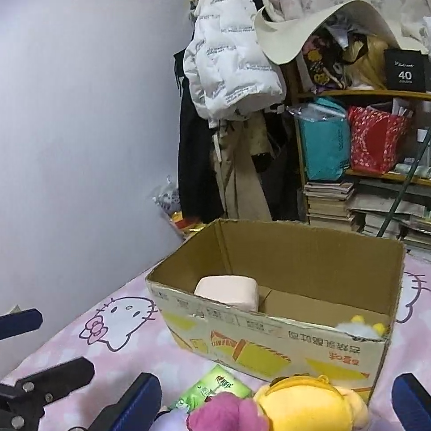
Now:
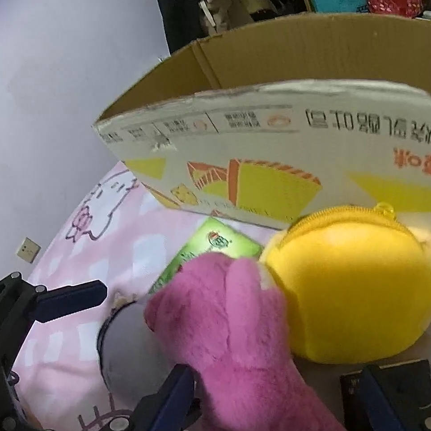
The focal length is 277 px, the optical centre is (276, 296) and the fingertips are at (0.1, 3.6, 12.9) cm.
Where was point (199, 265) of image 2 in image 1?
[222, 400]
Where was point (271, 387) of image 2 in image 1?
out of view
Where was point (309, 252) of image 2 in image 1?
[282, 399]
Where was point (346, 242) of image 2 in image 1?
[302, 396]
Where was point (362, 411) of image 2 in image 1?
out of view
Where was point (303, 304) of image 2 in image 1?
[276, 426]
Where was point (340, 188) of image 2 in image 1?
[300, 364]
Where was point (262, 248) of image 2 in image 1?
[253, 392]
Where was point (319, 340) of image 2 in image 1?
out of view
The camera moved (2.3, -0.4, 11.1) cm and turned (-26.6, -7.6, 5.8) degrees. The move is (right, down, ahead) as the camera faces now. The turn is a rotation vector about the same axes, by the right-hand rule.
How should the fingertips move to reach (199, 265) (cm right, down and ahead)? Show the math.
Same point in image 1: (222, 400)
Lens distortion: small
With the camera's turn undone = (222, 400) rotated by (26.6, 7.6, -5.8) degrees = (266, 269)
Parallax in x = 266 - 199 = 67 px
Pixels from centre = 266 - 276 = -10 px
Depth = (focal length * move right - pixels from centre * move ahead) / parallax = (277 * 2.3 - (-10) * 11.1) / 67 = (637.1 - (-111)) / 67 = 748.1 / 67 = 11.2 cm
Right of the camera = (x - centre x) * depth / focal length = (199 - 276) * 11.2 / 277 = -3.1 cm
Down from the camera = (y - centre y) * depth / focal length = (265 - 296) * 11.2 / 277 = -1.3 cm
Offset = (right, down, depth) - fingertips = (-3.1, -1.3, 11.2) - (0.1, 3.6, 12.9) = (-3.2, -4.9, -1.7) cm
Would closing now pinch that exact spot? no
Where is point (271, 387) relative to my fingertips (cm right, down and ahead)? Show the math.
Same point in image 1: out of view, so can't triangulate
Depth: about 10.1 cm
Right of the camera: about -0.2 cm
Down from the camera: about 3.5 cm
Offset = (right, down, depth) - fingertips = (-0.2, 3.5, 10.1) - (0.1, 3.6, 12.9) = (-0.3, -0.1, -2.8) cm
Would closing now pinch that exact spot? maybe
